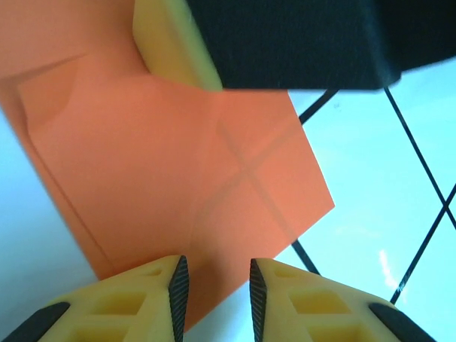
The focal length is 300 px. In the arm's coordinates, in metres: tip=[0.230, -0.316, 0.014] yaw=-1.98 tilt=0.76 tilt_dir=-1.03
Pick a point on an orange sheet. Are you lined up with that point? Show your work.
Orange sheet: pixel (156, 168)
Spot straight below the gripper: (206, 266)
Offset right in the image ~ -0.018 m
Offset up in the image ~ 0.032 m
Image right, in the arm's axes = (cos(yaw), sin(yaw)) = (cos(-1.98), sin(-1.98)) = (-0.398, -0.917)
Image up, in the arm's axes = (-sin(yaw), cos(yaw)) = (0.917, -0.398)
Move = offset right * image right + offset up * image up = -0.018 * (-0.398, -0.917) + 0.032 * (0.917, -0.398) = (0.037, 0.004) m
Target = tip + move = (0.230, -0.316) + (0.037, 0.004) = (0.267, -0.312) m
Distance to move = sqrt(0.037**2 + 0.004**2) = 0.037 m
Lined up (within 0.02 m)? 0.037 >= 0.02, so no
